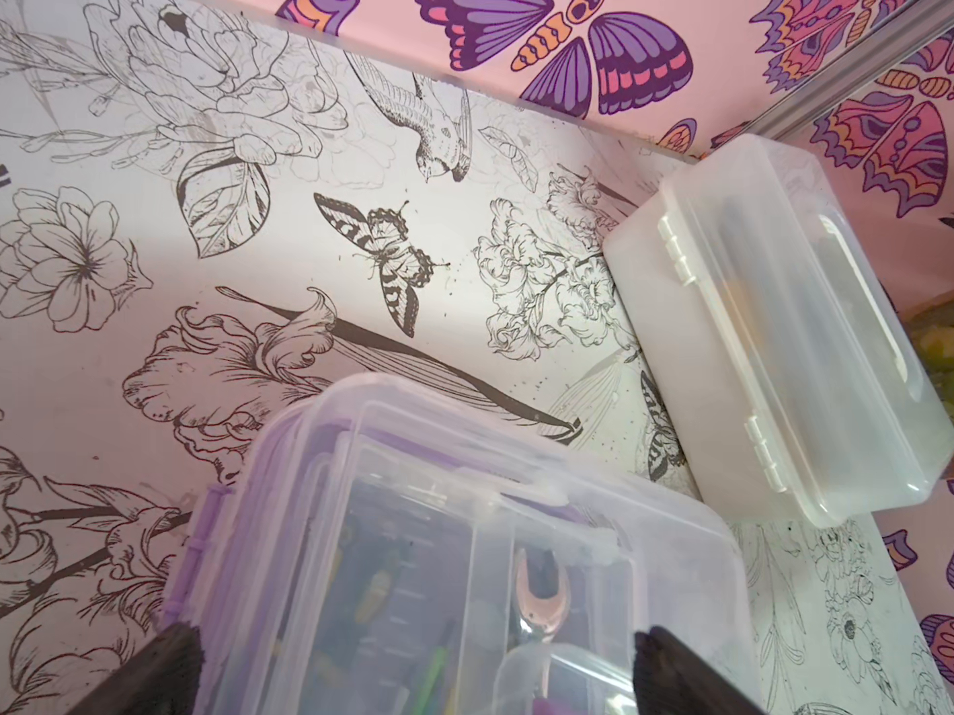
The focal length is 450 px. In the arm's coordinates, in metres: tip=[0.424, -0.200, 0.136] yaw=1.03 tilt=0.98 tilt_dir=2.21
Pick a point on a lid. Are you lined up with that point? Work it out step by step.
Lid: pixel (848, 427)
Where the gripper would land if it went straight down: (279, 627)
Error right in the image ≈ 0.325 m
Error up in the image ≈ 0.105 m
Image right, in the arm's axes = (cos(yaw), sin(yaw)) = (cos(1.03), sin(1.03)) = (0.515, 0.857)
Image up, in the arm's axes = (-sin(yaw), cos(yaw)) = (-0.857, 0.515)
Move = error right * image right + error up * image up = 0.325 * (0.515, 0.857) + 0.105 * (-0.857, 0.515) = (0.077, 0.333) m
New position = tip + move = (0.424, -0.200) + (0.077, 0.333) = (0.501, 0.133) m
Distance to move = sqrt(0.077^2 + 0.333^2) = 0.342 m
Lined up (within 0.02 m)? 0.342 >= 0.02, so no
